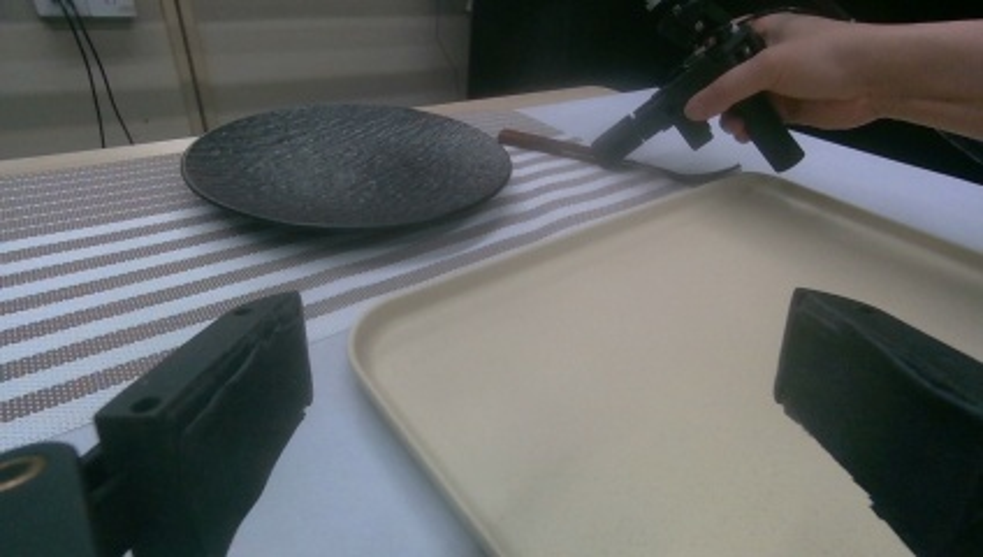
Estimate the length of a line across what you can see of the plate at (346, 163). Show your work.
True span ≈ 20.4 cm
Edge pixels: (181, 167), (511, 167)
Span in the image = 511 - 181 = 330 px
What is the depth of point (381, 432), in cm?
18.5
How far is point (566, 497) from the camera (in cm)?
16.8
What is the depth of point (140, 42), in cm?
117.0
